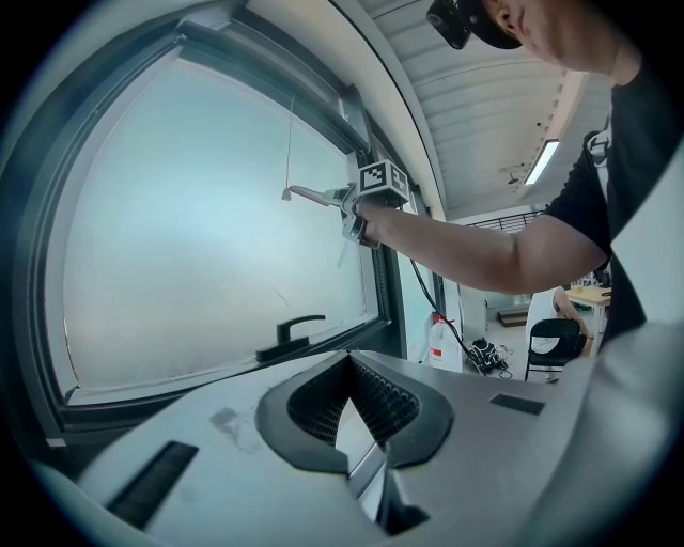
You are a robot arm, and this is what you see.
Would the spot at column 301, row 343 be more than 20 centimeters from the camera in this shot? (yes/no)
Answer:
yes
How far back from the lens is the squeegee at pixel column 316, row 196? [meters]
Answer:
approx. 0.385 meters
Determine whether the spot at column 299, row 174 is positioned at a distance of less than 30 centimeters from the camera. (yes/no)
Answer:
no
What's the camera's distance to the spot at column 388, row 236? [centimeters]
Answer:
approx. 28.5 centimeters
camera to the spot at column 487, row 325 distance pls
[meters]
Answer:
approx. 2.338 meters
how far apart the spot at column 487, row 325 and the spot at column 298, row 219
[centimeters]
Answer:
approx. 354.1 centimeters
